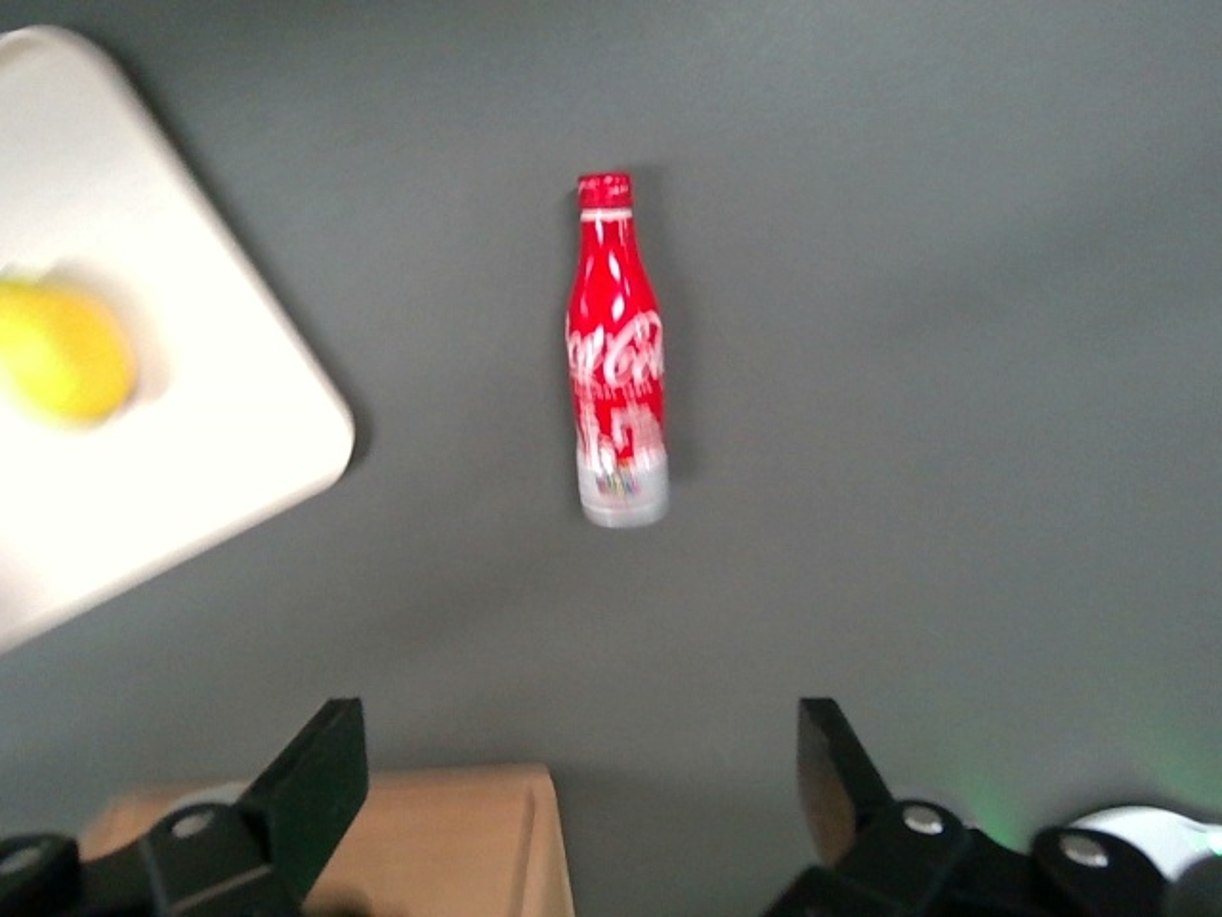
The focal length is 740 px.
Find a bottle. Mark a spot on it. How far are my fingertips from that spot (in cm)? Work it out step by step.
Where the fingertips would meet: at (573, 712), depth ≈ 15.5 cm
Bottle: at (613, 329), depth ≈ 37.3 cm
Forward = object depth − fingertip depth = 37.3 − 15.5 = 21.8 cm
Right of the fingertips ≈ 0.7 cm
Down from the fingertips ≈ -11.9 cm
Total distance = √(forward² + right² + down²) = √(21.8² + 0.7² + (-11.9)²) = 24.8 cm
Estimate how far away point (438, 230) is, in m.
0.395
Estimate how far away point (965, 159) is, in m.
0.393
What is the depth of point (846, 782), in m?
0.107
